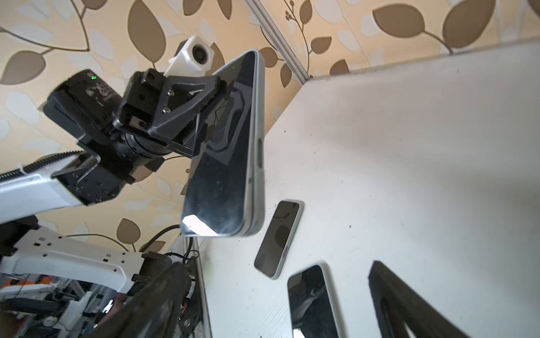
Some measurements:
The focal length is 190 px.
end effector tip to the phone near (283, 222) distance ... 32.1 cm
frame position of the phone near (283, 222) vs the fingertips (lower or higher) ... higher
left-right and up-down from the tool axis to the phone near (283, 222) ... right: 1.9 cm / down: 20.0 cm
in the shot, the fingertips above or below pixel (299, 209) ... below
